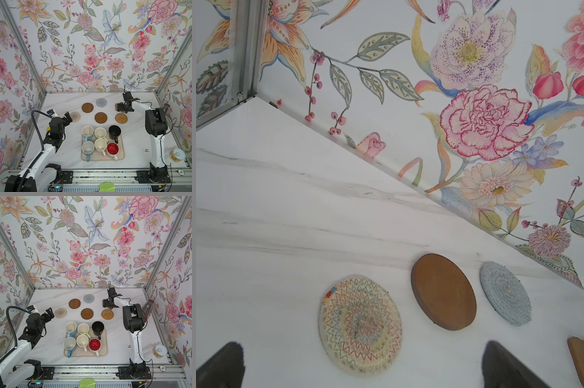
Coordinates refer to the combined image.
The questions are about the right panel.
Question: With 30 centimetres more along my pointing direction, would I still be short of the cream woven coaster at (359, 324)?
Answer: No.

